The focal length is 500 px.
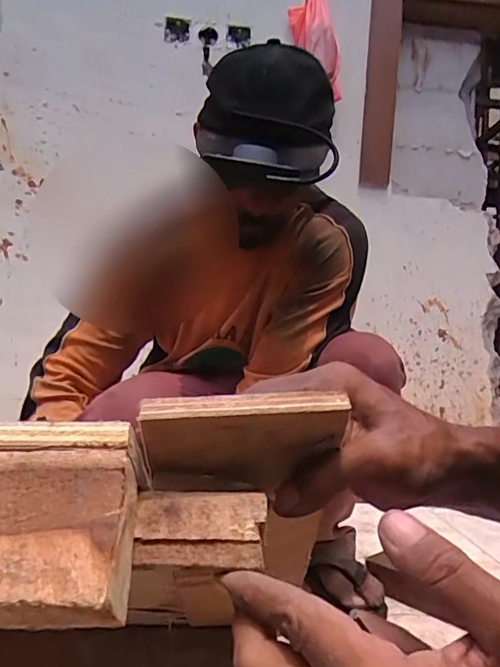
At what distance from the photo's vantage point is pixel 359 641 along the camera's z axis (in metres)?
0.17

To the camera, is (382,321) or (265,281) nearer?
(265,281)

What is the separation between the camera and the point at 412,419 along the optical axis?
260 mm

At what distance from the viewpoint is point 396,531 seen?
0.20 m

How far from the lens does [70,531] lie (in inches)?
7.27

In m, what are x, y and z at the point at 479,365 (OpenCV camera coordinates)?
(0.764, 0.107, 1.658)

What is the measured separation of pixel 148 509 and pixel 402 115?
5.866 ft

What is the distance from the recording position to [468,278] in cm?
167.7

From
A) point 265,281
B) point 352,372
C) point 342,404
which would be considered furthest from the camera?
point 265,281

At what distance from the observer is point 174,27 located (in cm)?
140.0

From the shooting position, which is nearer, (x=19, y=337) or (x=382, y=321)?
(x=19, y=337)

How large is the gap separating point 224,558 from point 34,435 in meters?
0.10

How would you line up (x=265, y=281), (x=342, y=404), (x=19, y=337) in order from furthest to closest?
(x=19, y=337) → (x=265, y=281) → (x=342, y=404)

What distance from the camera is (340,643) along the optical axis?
6.78 inches

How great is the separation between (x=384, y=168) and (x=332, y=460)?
5.252 feet

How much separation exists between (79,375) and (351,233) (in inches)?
17.45

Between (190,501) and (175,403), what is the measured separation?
4.6 centimetres

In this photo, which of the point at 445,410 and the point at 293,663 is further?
the point at 445,410

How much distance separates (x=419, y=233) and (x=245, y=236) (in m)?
1.16

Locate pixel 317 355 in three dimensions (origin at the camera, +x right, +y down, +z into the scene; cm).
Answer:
(9.4, 3.1, 69.9)

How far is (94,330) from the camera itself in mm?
728

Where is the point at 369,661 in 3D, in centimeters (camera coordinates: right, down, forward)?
(4.0, 10.9, 16.5)

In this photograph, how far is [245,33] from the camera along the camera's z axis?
1.58 meters
